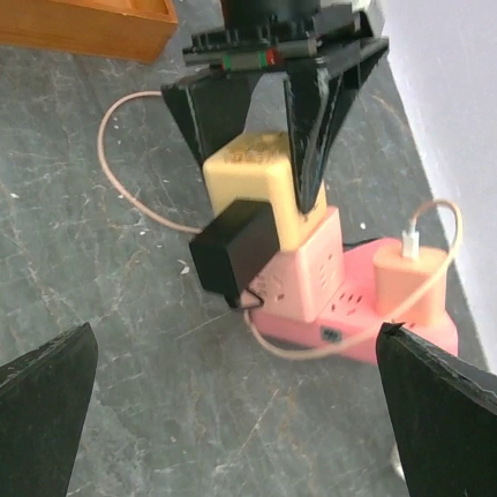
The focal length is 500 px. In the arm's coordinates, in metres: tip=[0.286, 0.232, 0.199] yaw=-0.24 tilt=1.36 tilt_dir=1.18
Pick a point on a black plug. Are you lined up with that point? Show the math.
Black plug: pixel (233, 264)
Spot straight below the gripper: (53, 417)
Error right in the image ≈ 0.048 m
Error up in the image ≈ 0.066 m
Image right, in the arm's axes = (cos(yaw), sin(yaw)) = (cos(-0.24), sin(-0.24)) = (0.971, -0.238)
Image up, in the arm's axes = (-sin(yaw), cos(yaw)) = (0.238, 0.971)
Move = error right × image right + error up × image up = 0.048 × (0.971, -0.238) + 0.066 × (0.238, 0.971) = (0.062, 0.053) m
Goal = tip + move = (0.286, 0.232) + (0.062, 0.053) = (0.348, 0.285) m
Distance to move = √(0.062² + 0.053²) = 0.082 m
Lined up (within 0.02 m)? 0.082 ≥ 0.02, so no
